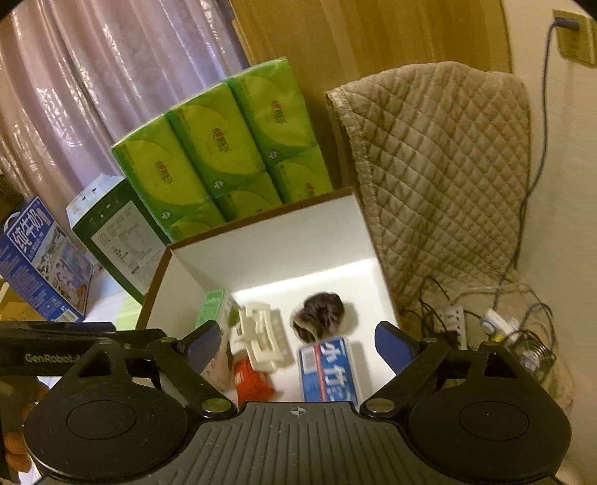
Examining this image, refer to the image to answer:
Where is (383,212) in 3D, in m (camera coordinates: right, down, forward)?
(0.154, -0.083, 0.483)

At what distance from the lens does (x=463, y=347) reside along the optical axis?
50.3cm

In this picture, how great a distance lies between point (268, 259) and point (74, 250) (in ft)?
2.00

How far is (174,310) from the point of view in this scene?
1.056 ft

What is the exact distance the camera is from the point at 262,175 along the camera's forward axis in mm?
364

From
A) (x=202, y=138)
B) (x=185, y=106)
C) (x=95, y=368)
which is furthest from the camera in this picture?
(x=202, y=138)

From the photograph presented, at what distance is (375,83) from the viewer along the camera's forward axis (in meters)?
0.36

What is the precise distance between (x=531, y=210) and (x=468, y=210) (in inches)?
7.74

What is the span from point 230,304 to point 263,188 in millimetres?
161

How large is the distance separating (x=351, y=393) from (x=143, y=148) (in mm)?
350

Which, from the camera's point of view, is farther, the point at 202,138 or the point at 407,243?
the point at 407,243

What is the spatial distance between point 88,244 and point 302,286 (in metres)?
0.34

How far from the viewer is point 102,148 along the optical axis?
1104mm

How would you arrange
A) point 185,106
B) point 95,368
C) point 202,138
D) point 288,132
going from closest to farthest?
point 95,368
point 185,106
point 202,138
point 288,132

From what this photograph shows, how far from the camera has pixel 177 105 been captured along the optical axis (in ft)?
0.93

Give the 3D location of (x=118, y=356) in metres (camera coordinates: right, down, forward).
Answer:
(-0.056, 0.031, 0.071)

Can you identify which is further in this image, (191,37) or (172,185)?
(191,37)

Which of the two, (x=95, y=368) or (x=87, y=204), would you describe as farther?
(x=87, y=204)

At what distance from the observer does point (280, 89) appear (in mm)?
306

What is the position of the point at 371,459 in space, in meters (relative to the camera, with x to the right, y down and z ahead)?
(0.014, 0.037, 0.041)

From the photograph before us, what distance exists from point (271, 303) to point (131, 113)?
50.47 inches

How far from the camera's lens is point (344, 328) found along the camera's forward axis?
1.036 ft

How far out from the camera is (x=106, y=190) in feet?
1.24
